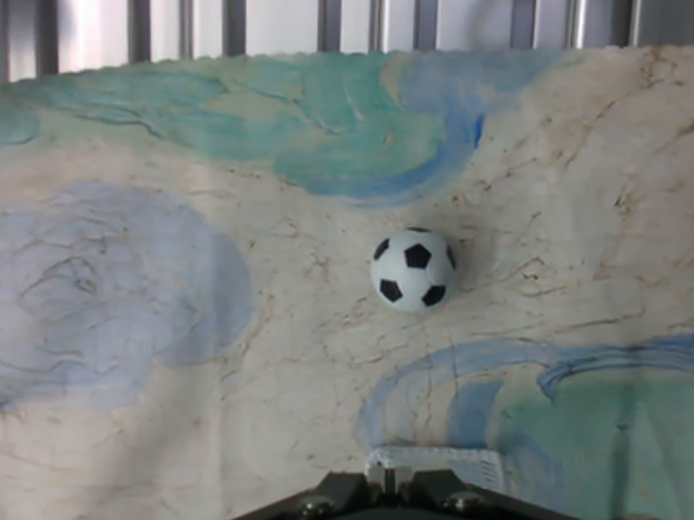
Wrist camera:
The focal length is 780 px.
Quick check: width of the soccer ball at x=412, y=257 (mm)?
32 millimeters.
